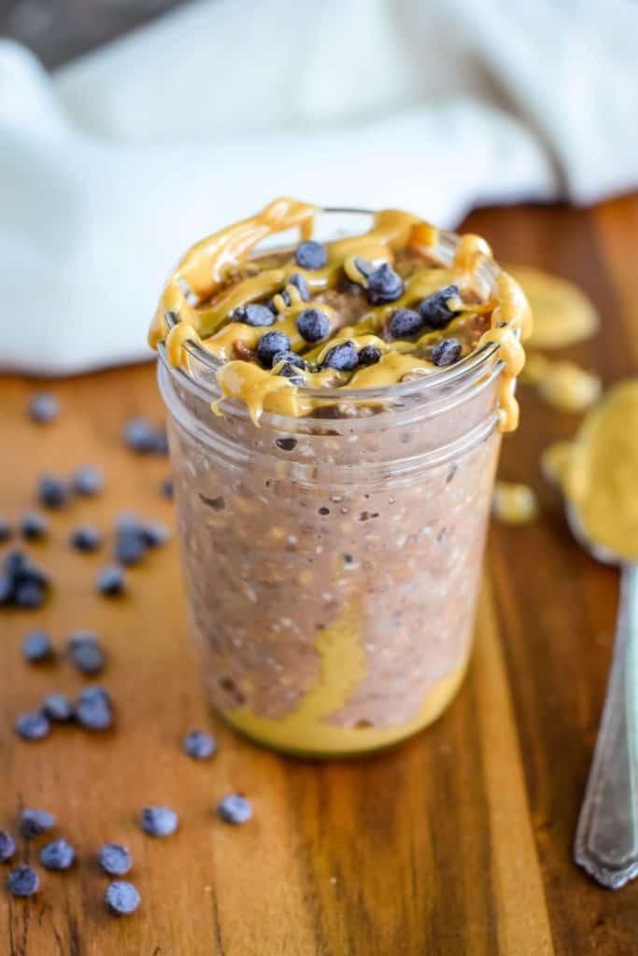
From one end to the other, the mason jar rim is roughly 0.07 m.
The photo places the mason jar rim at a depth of 0.36 m.
